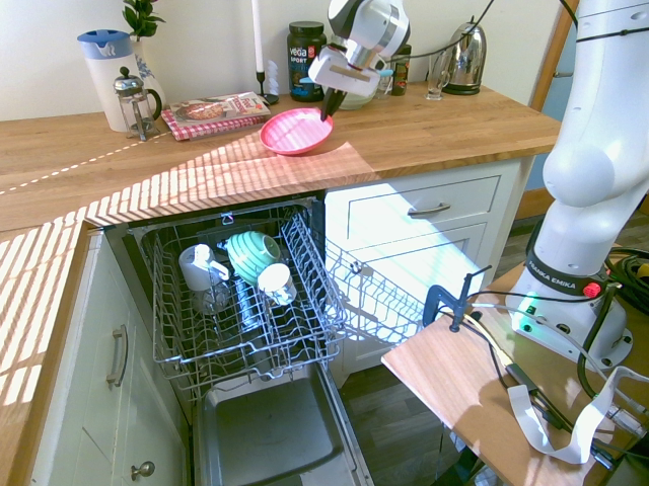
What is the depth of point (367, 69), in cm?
99.3
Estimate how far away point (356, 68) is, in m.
0.969
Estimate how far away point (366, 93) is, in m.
1.063
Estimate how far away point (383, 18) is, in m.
0.809
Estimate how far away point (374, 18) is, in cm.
80.3
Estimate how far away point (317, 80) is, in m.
0.955
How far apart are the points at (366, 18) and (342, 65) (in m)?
0.169
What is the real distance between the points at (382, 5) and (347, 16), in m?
0.084
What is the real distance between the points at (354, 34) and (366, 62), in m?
0.139
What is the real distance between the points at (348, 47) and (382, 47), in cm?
11.4
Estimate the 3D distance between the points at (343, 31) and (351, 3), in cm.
5.8
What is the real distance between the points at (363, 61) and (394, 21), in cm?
14.2
